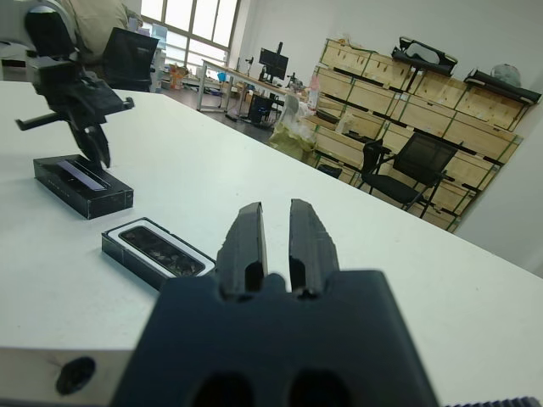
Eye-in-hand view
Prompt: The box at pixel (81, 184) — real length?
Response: about 11.4 cm

